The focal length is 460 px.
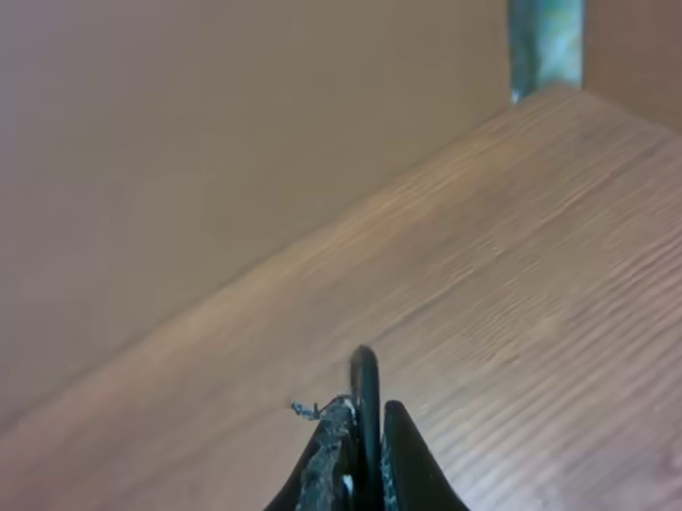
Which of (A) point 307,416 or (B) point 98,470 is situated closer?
(A) point 307,416

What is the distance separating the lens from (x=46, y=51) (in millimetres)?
348

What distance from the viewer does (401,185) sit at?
0.531 metres

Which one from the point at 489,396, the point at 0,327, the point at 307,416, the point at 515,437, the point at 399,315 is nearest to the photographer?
the point at 515,437

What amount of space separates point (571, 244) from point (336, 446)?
39.3 centimetres

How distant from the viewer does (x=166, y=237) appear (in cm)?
47.2

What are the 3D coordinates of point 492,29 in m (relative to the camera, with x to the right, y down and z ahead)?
(0.165, -0.247, 0.486)

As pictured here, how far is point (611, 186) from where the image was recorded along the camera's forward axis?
16.67 inches

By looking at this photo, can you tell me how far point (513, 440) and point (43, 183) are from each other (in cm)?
42.4

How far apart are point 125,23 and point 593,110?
46.4 cm

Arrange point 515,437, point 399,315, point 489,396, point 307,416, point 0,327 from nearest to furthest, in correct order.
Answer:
1. point 515,437
2. point 489,396
3. point 307,416
4. point 399,315
5. point 0,327

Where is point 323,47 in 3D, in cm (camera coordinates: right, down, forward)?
(-1.6, -19.1, 42.5)

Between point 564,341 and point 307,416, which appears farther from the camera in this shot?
point 307,416

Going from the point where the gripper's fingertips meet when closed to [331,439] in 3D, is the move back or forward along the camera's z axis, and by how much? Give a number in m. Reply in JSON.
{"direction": "back", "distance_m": 0.020}

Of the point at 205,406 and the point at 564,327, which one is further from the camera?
the point at 205,406

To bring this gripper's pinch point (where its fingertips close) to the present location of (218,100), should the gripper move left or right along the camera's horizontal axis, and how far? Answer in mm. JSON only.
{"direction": "left", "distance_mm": 115}

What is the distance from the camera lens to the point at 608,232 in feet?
1.297

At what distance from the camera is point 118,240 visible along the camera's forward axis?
1.488ft

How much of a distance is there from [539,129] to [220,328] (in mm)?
412

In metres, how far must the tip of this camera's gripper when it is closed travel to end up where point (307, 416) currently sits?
0.322

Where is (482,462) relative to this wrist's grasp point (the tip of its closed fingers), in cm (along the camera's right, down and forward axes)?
(9.4, 11.5, 23.0)

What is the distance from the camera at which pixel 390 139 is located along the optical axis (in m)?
0.512

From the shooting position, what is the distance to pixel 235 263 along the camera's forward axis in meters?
0.524

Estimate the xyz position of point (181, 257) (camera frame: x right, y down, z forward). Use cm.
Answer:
(-16.4, 0.2, 49.2)

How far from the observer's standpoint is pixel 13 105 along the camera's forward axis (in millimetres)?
360

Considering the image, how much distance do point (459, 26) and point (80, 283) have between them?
45.8 cm

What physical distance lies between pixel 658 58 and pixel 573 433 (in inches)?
14.48
